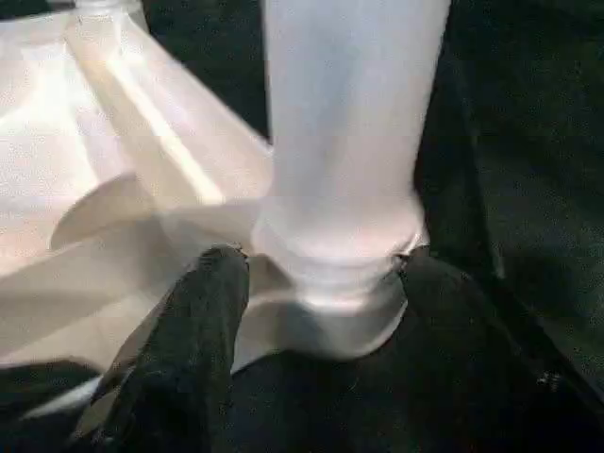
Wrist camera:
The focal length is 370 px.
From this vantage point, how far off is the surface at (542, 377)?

62mm

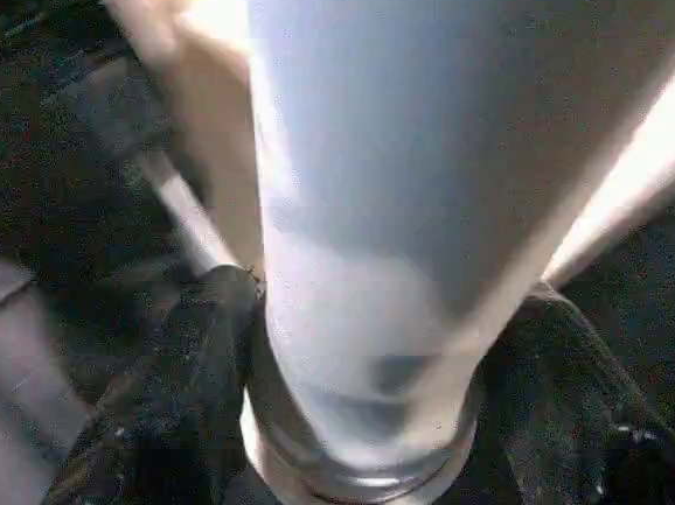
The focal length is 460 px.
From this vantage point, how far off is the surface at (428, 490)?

96mm

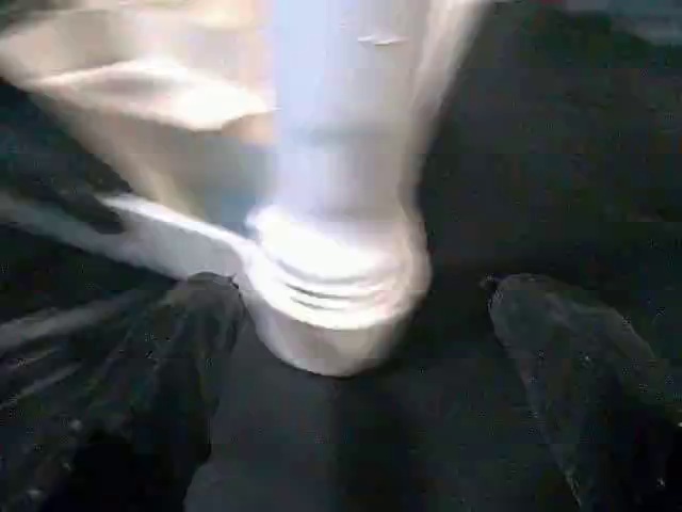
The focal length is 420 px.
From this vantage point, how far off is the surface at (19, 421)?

162mm

